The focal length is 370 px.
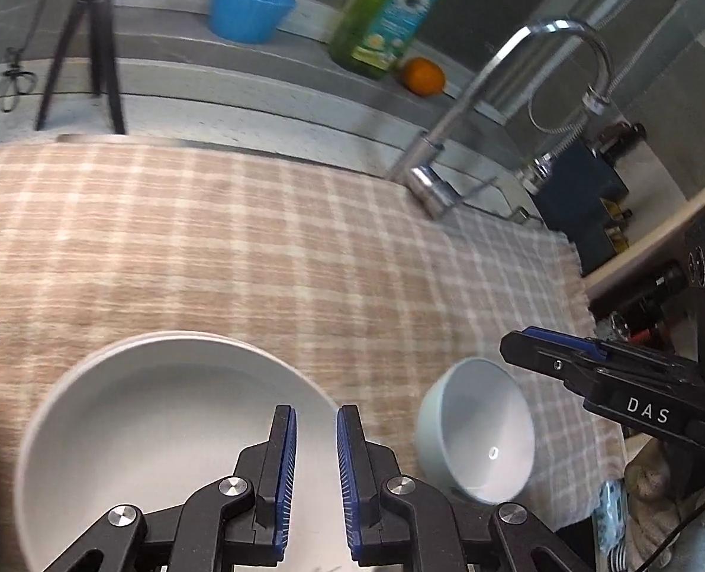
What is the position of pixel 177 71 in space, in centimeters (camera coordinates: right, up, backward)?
(-20.1, 26.8, -34.8)

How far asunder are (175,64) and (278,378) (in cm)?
39.7

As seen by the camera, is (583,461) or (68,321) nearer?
(68,321)

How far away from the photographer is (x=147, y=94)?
1.163 ft

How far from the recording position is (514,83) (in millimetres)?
629

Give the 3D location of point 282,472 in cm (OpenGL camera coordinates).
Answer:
(-1.7, -4.6, -8.0)

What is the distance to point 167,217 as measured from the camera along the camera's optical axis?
0.822 ft

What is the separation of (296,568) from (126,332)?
0.174 meters

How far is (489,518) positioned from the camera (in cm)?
6.6

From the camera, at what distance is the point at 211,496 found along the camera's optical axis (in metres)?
0.067

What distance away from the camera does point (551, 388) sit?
394 mm

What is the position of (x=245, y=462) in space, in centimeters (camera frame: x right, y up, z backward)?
(-2.7, -4.6, -8.4)

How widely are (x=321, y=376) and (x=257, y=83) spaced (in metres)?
0.369

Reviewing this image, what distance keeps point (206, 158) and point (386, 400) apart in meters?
0.267

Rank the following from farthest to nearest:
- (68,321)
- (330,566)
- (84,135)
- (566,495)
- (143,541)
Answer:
(566,495) > (84,135) > (68,321) > (330,566) > (143,541)

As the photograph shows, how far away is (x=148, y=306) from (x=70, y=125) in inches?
10.79

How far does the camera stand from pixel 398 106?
49.3cm

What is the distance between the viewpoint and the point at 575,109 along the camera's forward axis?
1.767 feet

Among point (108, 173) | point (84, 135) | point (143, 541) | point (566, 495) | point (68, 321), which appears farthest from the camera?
point (566, 495)

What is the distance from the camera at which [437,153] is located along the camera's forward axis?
39.0 centimetres

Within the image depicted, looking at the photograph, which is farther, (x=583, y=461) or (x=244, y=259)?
(x=583, y=461)

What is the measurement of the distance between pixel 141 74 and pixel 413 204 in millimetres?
371

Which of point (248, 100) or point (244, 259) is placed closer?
point (244, 259)
